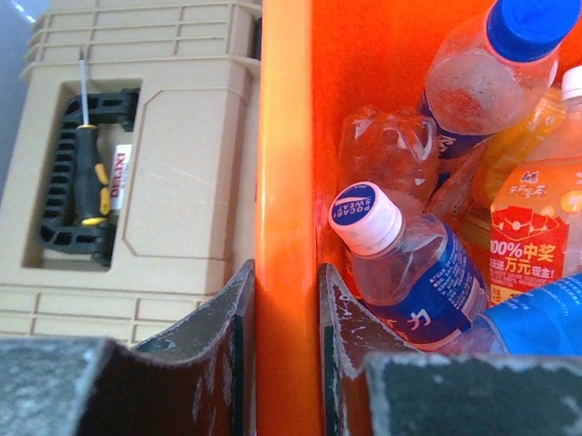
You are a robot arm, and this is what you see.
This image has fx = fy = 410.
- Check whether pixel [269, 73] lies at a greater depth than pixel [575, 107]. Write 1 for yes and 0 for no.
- 0
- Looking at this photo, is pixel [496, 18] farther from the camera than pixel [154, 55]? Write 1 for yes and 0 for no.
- 0
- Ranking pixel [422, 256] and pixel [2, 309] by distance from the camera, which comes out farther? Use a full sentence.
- Comparing pixel [2, 309] and pixel [422, 256], the more distant object is pixel [2, 309].
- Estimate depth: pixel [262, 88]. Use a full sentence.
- The photo places pixel [262, 88] at a depth of 5.3 inches.
